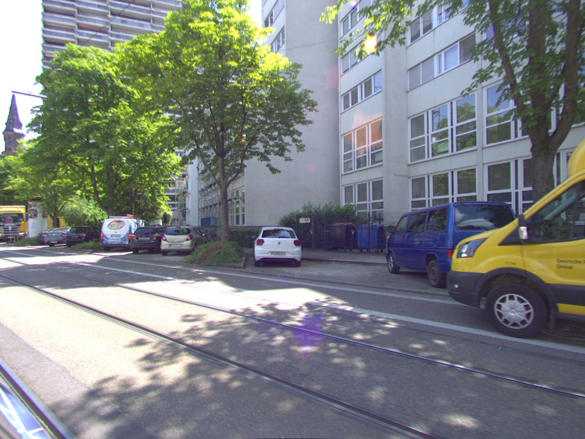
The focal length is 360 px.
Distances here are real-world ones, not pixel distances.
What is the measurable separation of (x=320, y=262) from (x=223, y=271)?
4.79 meters

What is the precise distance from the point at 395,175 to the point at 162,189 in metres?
22.3

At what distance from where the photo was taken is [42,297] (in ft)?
26.7

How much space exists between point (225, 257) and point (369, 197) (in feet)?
44.4

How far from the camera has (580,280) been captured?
425cm

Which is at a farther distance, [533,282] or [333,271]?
[333,271]

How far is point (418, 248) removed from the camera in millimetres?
9286

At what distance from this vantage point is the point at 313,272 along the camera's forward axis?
39.8 feet

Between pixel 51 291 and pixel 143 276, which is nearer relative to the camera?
pixel 51 291

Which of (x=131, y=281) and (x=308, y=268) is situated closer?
(x=131, y=281)

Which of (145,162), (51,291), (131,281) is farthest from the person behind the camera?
(145,162)

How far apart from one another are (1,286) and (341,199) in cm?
2130

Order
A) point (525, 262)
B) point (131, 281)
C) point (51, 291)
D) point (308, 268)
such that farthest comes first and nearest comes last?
point (308, 268) → point (131, 281) → point (51, 291) → point (525, 262)

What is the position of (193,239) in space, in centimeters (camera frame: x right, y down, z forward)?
(-496, 96, 1825)

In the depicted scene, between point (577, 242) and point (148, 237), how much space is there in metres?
18.9

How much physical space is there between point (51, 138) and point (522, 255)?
27.9 meters

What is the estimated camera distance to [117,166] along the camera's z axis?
24.6m

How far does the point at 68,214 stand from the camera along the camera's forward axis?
42.4 m

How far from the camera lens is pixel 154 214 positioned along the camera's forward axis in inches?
1342

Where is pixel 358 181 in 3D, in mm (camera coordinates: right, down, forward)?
(4569, -2574, 25323)

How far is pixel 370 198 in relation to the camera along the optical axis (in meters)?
24.0

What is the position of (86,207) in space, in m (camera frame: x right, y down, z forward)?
(-24.25, -1.30, 43.13)

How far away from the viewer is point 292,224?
21.5 meters
